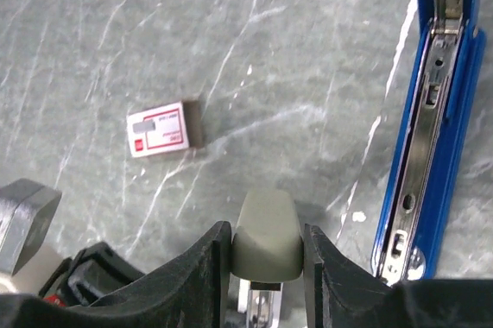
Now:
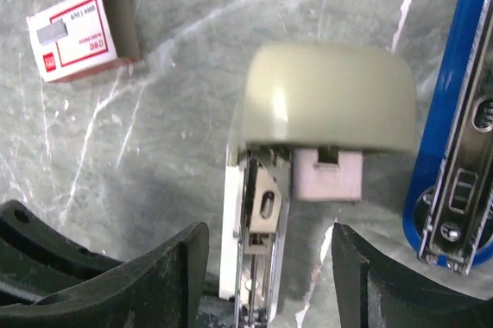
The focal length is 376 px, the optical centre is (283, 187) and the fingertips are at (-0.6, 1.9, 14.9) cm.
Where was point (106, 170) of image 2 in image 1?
[168, 220]
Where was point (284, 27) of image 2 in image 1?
[299, 137]
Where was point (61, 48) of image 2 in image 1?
[149, 137]
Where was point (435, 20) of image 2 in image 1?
[388, 142]
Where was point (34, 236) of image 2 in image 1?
[117, 266]
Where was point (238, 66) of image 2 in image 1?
[269, 158]
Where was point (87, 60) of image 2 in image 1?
[167, 147]
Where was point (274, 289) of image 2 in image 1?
[275, 309]
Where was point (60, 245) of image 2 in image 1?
[131, 272]
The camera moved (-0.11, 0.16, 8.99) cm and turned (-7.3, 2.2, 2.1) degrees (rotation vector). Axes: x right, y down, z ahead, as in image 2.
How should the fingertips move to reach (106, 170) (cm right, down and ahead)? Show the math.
Same point in image 1: (168, 220)
Lens distortion: small
With the camera's turn undone = (168, 220) rotated by (7.3, -2.2, -2.1) degrees = (153, 177)
Disparity in x = 153 - 106 = 47 px
Pixels from centre = 153 - 283 = -130 px
Depth = (focal length × move right - pixels from centre × move ahead) / disparity = (376 × (-0.11) - (-130) × 8.99) / 47 = (-41.36 - (-1168.7)) / 47 = 1127.34 / 47 = 24.0 cm
Right of the camera = (x - centre x) × depth / focal length = (106 - 283) × 24.0 / 376 = -11.3 cm
Down from the camera = (y - centre y) × depth / focal length = (170 - 187) × 24.0 / 376 = -1.1 cm
Offset = (right, down, depth) - fingertips = (-11.3, -1.1, 24.0) - (-0.6, 1.9, 14.9) = (-10.7, -3.0, 9.1) cm
Is that point where the fingertips would close? no
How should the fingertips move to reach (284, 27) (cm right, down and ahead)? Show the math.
Same point in image 1: (299, 137)
Lens distortion: small
With the camera's turn undone = (299, 137) rotated by (7.3, -2.2, -2.1) degrees = (282, 87)
Disparity in y = 87 - 27 = 60 px
Pixels from centre = 87 - 187 = -100 px
Depth = (focal length × move down - pixels from centre × move ahead) / disparity = (376 × 0.16 - (-100) × 8.99) / 60 = (60.16 - (-899)) / 60 = 959.16 / 60 = 16.0 cm
Right of the camera = (x - centre x) × depth / focal length = (284 - 283) × 16.0 / 376 = 0.0 cm
Down from the camera = (y - centre y) × depth / focal length = (27 - 187) × 16.0 / 376 = -6.8 cm
Offset = (right, down, depth) - fingertips = (0.0, -6.8, 16.0) - (-0.6, 1.9, 14.9) = (0.6, -8.7, 1.1) cm
Is that point where the fingertips would close? no
